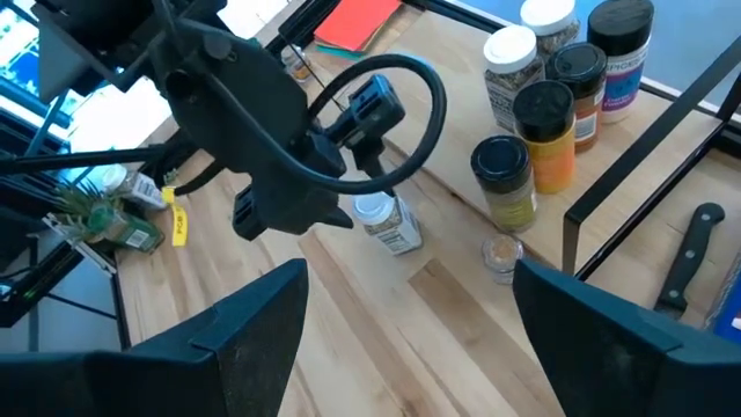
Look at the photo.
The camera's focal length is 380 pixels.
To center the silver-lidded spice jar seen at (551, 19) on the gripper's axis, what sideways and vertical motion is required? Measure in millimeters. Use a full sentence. Centering the claw on the silver-lidded spice jar seen at (551, 19) means moving it 141 mm right and 97 mm up.
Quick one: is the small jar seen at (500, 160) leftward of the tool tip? No.
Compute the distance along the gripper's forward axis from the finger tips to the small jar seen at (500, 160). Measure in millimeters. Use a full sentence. The forward offset of the small jar seen at (500, 160) from the gripper's fingertips along the gripper's pointing direction is 188 mm.
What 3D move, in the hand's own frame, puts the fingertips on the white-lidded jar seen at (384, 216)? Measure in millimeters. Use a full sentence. Using the gripper's own axes, the move from the fingertips to the white-lidded jar seen at (384, 216) is 4 mm left, 80 mm down and 249 mm forward.
